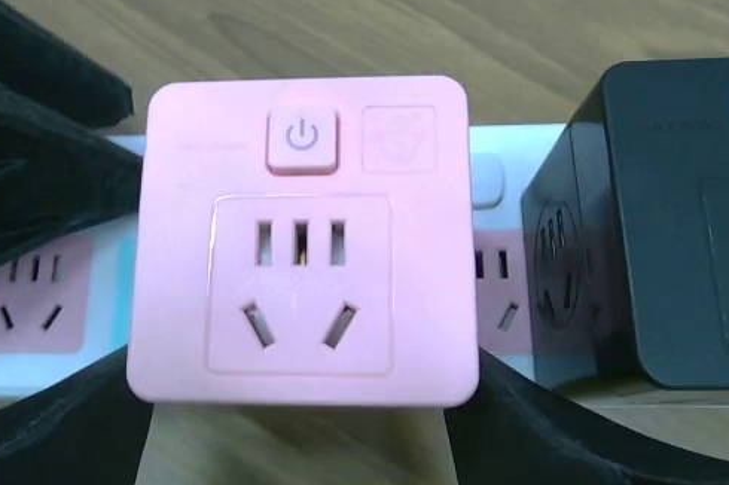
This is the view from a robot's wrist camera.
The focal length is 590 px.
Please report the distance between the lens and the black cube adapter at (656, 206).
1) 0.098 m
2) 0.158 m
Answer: 1
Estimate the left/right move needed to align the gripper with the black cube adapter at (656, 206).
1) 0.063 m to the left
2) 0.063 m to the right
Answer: 2
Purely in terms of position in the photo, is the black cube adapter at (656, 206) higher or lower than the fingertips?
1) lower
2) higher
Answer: 2
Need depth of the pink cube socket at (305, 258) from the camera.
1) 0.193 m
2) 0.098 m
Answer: 2
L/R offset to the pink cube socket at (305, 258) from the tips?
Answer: 0.003 m to the right
